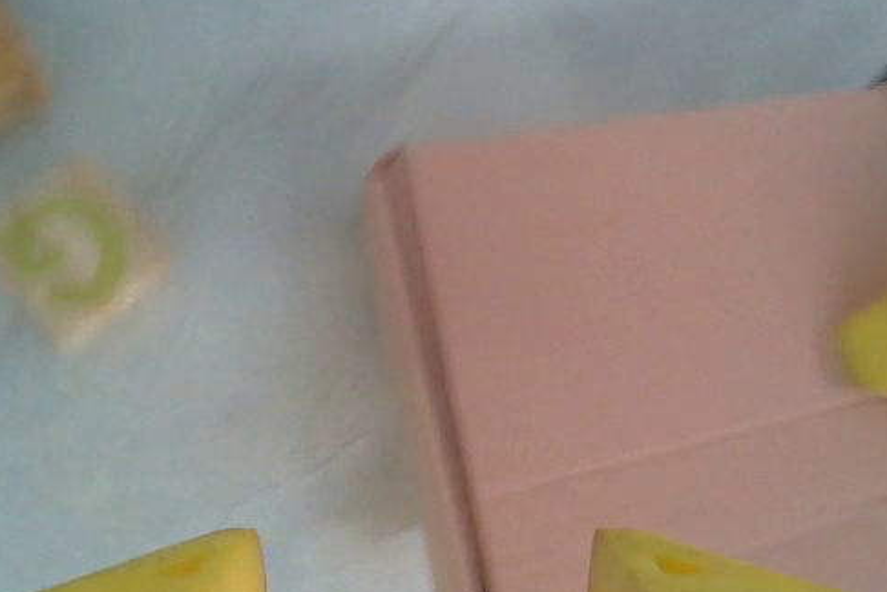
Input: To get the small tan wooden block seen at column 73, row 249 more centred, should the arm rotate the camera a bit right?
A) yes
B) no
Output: B
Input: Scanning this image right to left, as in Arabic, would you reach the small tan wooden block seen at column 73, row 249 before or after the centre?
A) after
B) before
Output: A
